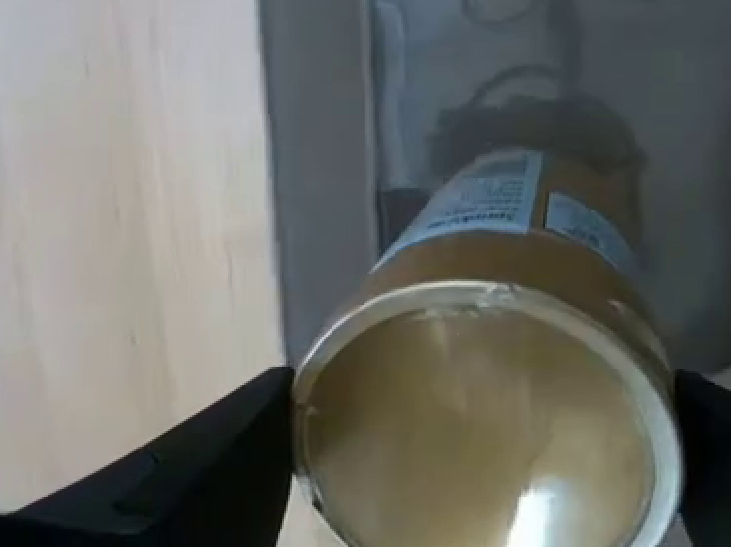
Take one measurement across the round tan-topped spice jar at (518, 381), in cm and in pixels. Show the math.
Actual size ~ 5.3 cm
Opposite edges: (293, 411), (665, 362)
Size in the image = sqrt((665 - 293)**2 + (411 - 362)**2) = 375 px
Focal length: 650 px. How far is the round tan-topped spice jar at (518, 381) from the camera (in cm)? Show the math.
Depth = focal length * actual size / size in the image = 650 * 5.3 / 375 = 9.2 cm
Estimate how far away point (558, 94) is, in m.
0.190
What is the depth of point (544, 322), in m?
0.088
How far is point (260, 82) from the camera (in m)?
0.199
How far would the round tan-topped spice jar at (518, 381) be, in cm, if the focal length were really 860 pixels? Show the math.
Depth = focal length * actual size / size in the image = 860 * 5.3 / 375 = 12.2 cm
